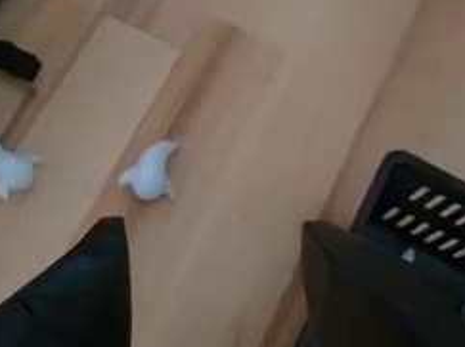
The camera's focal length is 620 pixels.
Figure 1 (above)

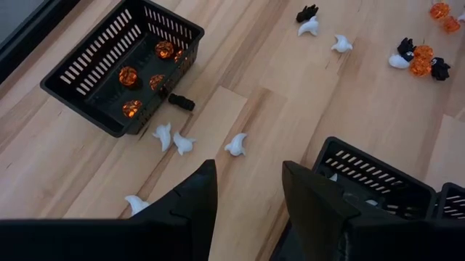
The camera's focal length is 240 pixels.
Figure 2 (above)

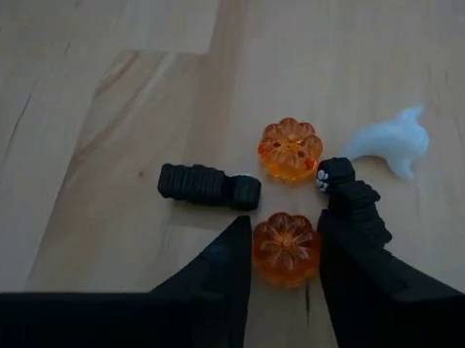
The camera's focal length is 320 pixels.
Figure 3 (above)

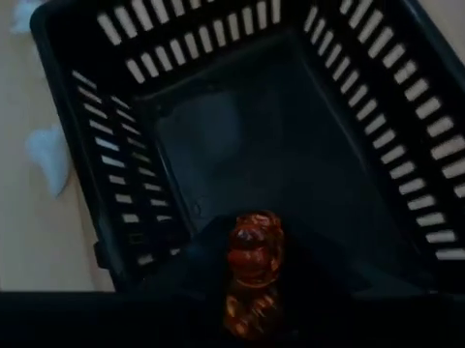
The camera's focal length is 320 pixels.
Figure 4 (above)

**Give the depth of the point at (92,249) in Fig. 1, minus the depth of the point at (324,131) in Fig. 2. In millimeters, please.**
-199 millimetres

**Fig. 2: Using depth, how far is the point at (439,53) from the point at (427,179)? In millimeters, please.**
about 185 millimetres

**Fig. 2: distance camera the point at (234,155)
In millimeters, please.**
about 280 millimetres

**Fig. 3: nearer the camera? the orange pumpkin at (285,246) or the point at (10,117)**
the orange pumpkin at (285,246)

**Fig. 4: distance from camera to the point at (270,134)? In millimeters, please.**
about 147 millimetres

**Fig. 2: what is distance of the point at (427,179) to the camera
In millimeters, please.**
about 273 millimetres

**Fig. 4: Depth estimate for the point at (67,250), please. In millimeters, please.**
about 143 millimetres

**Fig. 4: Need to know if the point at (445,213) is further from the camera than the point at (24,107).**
no

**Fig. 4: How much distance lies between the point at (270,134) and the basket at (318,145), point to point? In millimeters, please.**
about 22 millimetres

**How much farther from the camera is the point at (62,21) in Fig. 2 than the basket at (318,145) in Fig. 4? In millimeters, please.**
191 millimetres

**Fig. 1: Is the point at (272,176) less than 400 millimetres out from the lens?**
yes

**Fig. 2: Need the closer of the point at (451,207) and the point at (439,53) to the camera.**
the point at (451,207)

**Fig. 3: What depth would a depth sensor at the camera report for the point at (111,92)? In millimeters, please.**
about 136 millimetres

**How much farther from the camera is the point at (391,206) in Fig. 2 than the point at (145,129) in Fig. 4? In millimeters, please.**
101 millimetres

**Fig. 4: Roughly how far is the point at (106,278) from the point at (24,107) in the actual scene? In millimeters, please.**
about 100 millimetres

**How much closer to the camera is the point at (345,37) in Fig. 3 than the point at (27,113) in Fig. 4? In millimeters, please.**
23 millimetres

